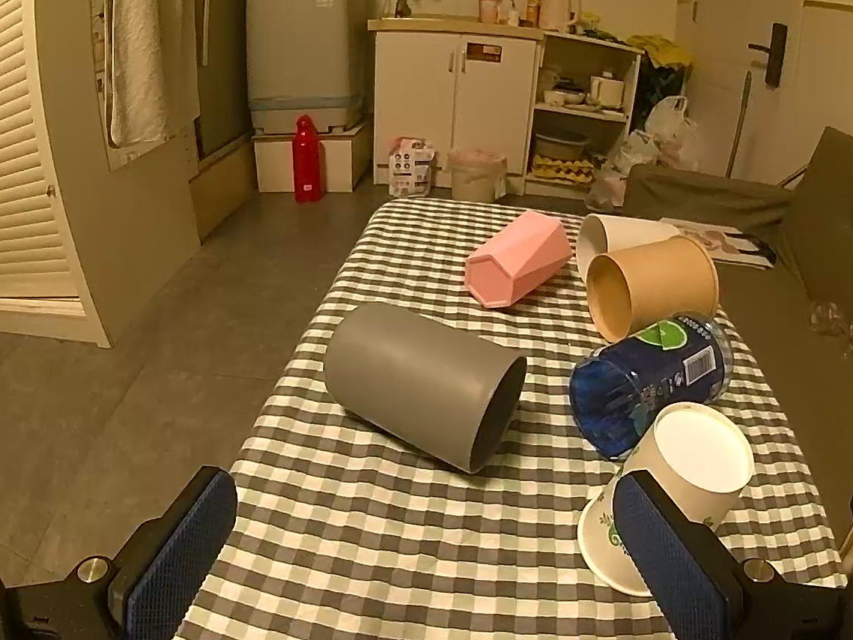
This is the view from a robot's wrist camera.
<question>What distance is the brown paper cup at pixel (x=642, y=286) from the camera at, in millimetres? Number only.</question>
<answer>311</answer>
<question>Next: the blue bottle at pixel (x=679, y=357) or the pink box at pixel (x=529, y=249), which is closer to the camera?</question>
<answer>blue bottle</answer>
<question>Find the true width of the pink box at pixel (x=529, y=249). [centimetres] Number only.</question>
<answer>5.6</answer>
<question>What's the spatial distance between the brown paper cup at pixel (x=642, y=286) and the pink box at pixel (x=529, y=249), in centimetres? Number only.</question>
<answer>10.2</answer>
